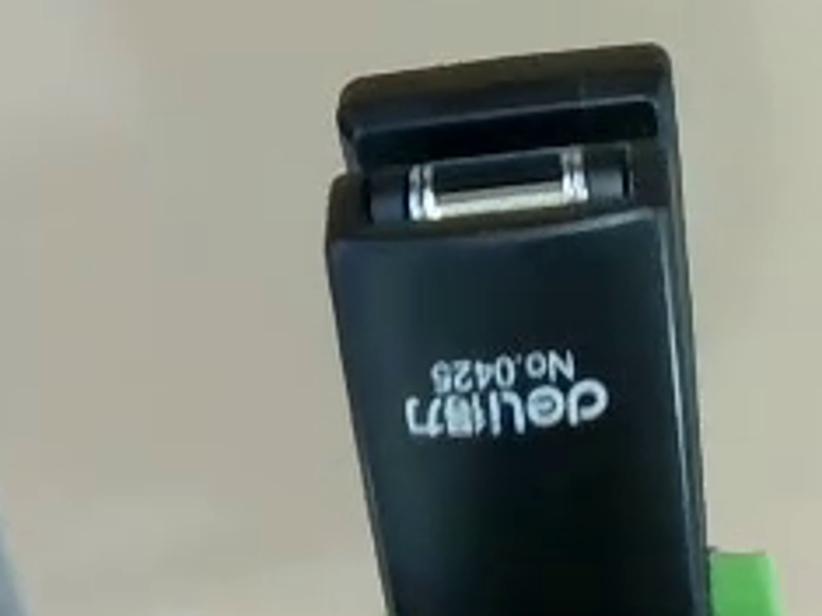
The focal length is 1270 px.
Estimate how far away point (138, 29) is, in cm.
29.7
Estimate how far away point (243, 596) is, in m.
0.380
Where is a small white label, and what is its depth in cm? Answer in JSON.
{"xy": [505, 397], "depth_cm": 10.0}
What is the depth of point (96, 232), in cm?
32.3
